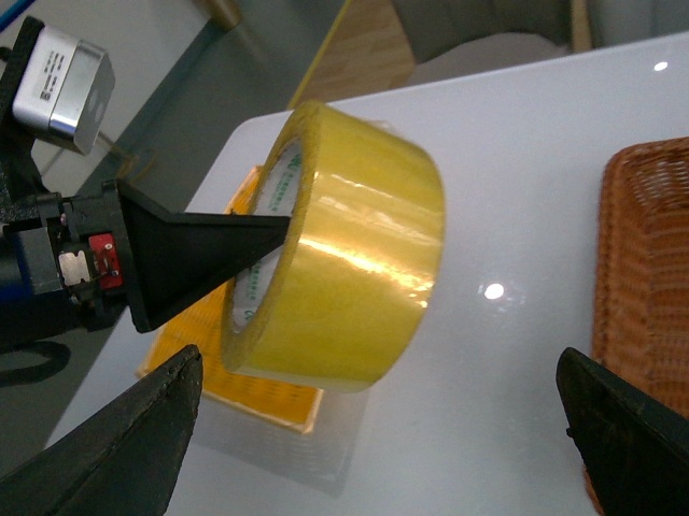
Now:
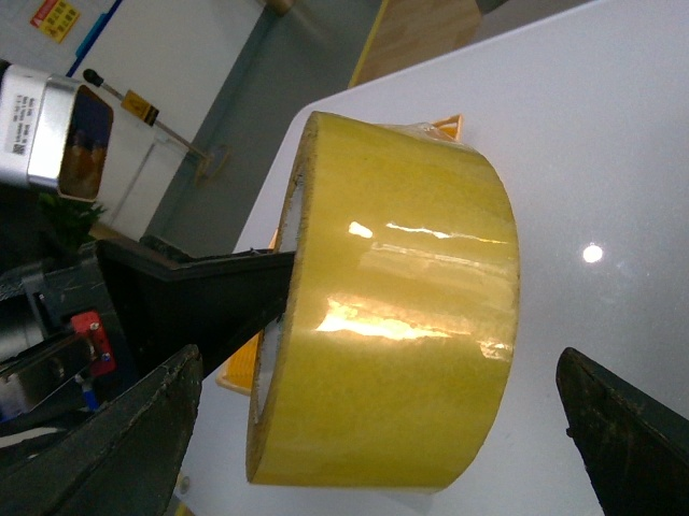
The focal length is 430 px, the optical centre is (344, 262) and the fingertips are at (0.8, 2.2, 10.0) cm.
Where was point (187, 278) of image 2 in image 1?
[183, 223]
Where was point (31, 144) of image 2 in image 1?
[58, 94]
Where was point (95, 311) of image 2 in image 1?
[110, 234]
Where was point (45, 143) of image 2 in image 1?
[70, 95]
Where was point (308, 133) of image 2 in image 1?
[301, 116]
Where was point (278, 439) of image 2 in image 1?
[277, 322]
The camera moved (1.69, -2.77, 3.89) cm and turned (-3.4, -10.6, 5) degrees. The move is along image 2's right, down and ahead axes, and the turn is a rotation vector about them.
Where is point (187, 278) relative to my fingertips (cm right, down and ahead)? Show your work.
In image 1: (183, 223)
Lens distortion: small
Corrected for the turn = (183, 223) rotated by (3.4, 10.6, -5) degrees = (264, 210)
Parallax in x = 264 − 187 = 77 px
Pixels from centre = 264 − 344 = -80 px
Depth = (focal length × move right − pixels from centre × move ahead) / parallax = (430 × 1.69 − (-80) × 3.89) / 77 = (726.7 − (-311.2)) / 77 = 1037.9 / 77 = 13.5 cm
Right of the camera = (x − centre x) × depth / focal length = (187 − 344) × 13.5 / 430 = -4.9 cm
Down from the camera = (y − centre y) × depth / focal length = (278 − 262) × 13.5 / 430 = 0.5 cm
From the fingertips = (right, down, depth) − fingertips = (-4.9, 0.5, 13.5) − (0.8, 2.2, 10.0) = (-5.7, -1.7, 3.5) cm
If I closed now, would that point be between the fingertips? no
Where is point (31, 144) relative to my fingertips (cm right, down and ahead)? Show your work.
In image 1: (58, 94)
Lens distortion: small
Corrected for the turn = (58, 94) rotated by (3.4, 10.6, -5) degrees = (143, 103)
Parallax in x = 143 − 31 = 112 px
Pixels from centre = 143 − 344 = -201 px
Depth = (focal length × move right − pixels from centre × move ahead) / parallax = (430 × 1.69 − (-201) × 3.89) / 112 = (726.7 − (-781.89)) / 112 = 1508.59 / 112 = 13.5 cm
Right of the camera ≈ -10.0 cm
Down from the camera ≈ -3.8 cm
From the fingertips = (right, down, depth) − fingertips = (-10.0, -3.8, 13.5) − (0.8, 2.2, 10.0) = (-10.8, -6.0, 3.5) cm
If I closed now, would that point be between the fingertips? no
